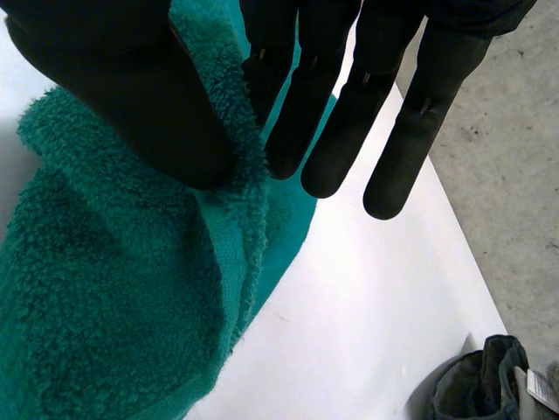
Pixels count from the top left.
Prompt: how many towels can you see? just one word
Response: one

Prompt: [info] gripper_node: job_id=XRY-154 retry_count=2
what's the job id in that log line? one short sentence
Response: the job id is XRY-154.

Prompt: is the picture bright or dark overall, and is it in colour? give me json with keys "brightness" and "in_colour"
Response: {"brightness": "bright", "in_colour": true}

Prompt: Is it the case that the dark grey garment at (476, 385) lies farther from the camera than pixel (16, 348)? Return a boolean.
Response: true

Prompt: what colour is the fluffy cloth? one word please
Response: teal

